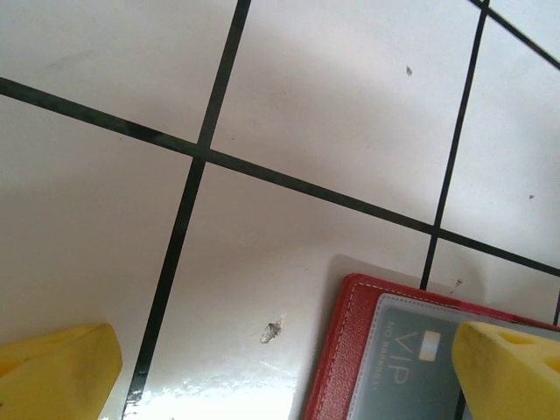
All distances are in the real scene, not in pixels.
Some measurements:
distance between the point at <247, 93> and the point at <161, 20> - 0.031 meters
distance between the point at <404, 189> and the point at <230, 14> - 0.087 meters
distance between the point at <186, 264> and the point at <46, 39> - 0.068 meters
